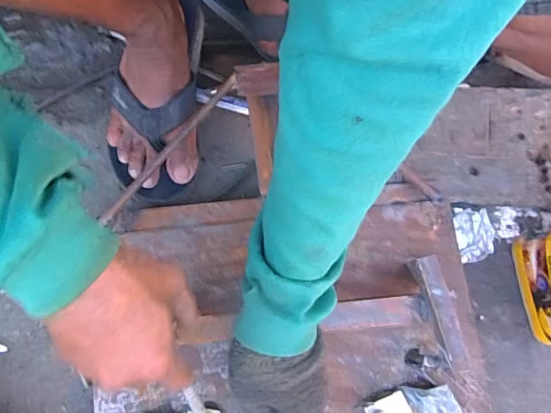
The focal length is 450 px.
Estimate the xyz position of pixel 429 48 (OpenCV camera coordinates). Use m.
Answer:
(0.073, -0.076, 0.227)

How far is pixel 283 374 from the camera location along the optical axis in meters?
0.349

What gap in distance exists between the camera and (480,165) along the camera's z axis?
51.1 centimetres

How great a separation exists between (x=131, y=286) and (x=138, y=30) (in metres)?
0.266

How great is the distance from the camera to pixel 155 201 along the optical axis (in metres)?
0.482

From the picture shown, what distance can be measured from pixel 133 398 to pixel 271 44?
41.6 cm

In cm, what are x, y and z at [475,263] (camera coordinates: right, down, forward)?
(20.9, 6.1, 50.0)

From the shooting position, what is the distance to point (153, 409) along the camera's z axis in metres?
0.428

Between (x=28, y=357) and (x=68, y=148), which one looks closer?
(x=68, y=148)

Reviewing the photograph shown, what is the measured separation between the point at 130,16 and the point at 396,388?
0.423 metres

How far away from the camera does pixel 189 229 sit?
47.0 cm

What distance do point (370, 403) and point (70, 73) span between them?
21.53 inches

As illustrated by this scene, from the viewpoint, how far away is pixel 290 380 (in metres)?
0.350

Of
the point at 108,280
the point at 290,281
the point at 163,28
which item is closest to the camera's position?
the point at 108,280

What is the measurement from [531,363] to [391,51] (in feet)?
1.347

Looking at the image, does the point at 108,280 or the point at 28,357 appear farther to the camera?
the point at 28,357

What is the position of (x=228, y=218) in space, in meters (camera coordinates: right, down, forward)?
(-0.052, 0.013, 0.475)

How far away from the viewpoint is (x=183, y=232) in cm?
46.9

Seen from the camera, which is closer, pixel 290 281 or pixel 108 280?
pixel 108 280

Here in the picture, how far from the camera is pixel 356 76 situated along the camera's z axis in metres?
0.248

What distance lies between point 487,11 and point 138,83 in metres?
0.355

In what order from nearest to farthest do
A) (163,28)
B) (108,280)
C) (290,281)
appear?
1. (108,280)
2. (290,281)
3. (163,28)

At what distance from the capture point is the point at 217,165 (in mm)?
522
